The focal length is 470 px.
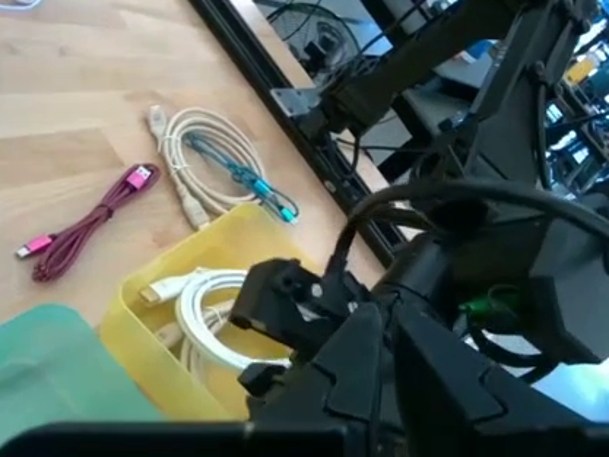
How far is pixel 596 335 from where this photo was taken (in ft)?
0.666

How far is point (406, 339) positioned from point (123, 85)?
549 millimetres

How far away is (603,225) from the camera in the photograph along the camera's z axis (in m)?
0.198

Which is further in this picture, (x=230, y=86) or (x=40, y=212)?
(x=230, y=86)

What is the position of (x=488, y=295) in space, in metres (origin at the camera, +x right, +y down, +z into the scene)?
(0.091, 0.033, 0.225)

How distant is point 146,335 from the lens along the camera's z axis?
33.6 cm

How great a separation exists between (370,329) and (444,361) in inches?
0.72

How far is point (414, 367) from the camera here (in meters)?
0.084

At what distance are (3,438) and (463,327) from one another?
11.42 inches

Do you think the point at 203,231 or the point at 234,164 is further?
the point at 234,164

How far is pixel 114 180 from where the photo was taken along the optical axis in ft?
1.553

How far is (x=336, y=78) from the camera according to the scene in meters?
0.687

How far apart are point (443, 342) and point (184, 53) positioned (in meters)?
0.669

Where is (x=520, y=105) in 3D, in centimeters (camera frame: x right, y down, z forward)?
(15.3, -8.7, 32.3)

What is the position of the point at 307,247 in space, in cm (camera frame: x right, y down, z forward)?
(0.5, 2.4, 60.6)

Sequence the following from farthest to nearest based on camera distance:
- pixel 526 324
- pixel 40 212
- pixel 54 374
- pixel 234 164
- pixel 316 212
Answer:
pixel 316 212 → pixel 234 164 → pixel 40 212 → pixel 54 374 → pixel 526 324

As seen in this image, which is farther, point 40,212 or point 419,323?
point 40,212

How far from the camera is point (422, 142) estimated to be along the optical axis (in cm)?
102.2

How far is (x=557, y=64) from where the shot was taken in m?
0.342

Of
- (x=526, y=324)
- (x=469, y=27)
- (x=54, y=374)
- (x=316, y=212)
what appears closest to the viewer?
(x=526, y=324)

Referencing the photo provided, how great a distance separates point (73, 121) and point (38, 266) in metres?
0.173

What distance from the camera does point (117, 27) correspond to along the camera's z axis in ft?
1.985

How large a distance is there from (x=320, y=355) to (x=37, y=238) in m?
0.372
